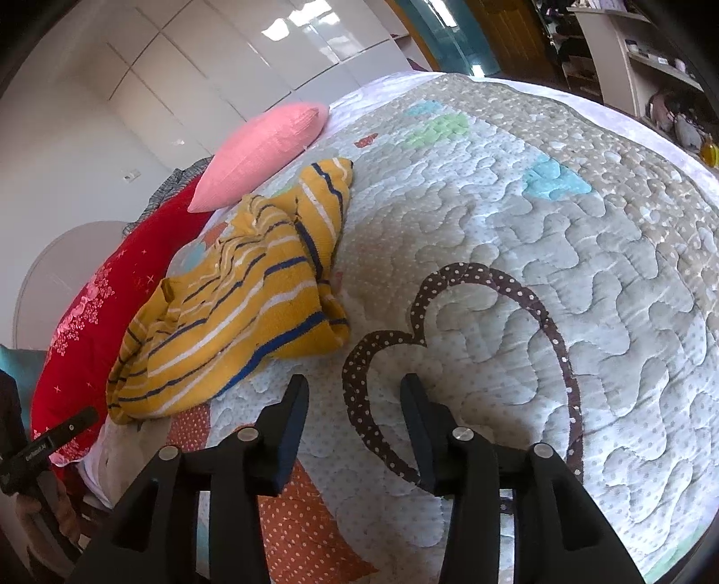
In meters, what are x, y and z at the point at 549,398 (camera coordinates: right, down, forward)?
(0.071, 0.032, 0.079)

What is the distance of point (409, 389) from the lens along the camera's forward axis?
0.329 ft

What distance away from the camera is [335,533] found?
0.091 meters

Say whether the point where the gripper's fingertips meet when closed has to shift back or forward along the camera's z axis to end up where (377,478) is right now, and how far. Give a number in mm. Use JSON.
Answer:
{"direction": "back", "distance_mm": 30}

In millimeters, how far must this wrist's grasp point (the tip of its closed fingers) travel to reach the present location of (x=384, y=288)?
59

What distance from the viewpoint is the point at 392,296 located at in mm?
151

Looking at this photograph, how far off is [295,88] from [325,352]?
2.211 m

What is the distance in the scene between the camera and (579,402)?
71mm

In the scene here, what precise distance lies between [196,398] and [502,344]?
0.211 meters

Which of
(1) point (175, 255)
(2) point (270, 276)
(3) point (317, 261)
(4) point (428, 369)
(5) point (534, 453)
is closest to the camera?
(5) point (534, 453)

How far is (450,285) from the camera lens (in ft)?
0.436

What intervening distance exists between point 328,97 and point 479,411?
2.241m

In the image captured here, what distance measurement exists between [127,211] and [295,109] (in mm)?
1799

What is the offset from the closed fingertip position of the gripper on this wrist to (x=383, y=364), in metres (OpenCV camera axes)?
(0.013, -0.010, 0.001)

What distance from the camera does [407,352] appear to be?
0.413 feet

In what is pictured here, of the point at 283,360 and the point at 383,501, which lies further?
the point at 283,360

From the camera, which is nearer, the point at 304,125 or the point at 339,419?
the point at 339,419

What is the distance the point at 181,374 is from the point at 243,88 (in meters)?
2.242

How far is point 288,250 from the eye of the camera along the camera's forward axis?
0.518ft

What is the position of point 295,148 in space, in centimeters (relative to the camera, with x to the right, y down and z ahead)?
(-14.1, -38.3, 56.6)

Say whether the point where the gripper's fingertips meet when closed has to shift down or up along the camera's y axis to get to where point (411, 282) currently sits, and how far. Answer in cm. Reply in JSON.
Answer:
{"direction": "up", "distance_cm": 5.1}

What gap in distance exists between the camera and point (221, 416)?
17.3 centimetres

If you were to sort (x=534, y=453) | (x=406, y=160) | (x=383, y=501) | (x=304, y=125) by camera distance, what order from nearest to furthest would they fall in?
1. (x=534, y=453)
2. (x=383, y=501)
3. (x=406, y=160)
4. (x=304, y=125)

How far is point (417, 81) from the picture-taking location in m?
0.536

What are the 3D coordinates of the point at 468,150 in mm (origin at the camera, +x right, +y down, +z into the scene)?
(99, -140, 198)

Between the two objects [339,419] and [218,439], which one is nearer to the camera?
[339,419]
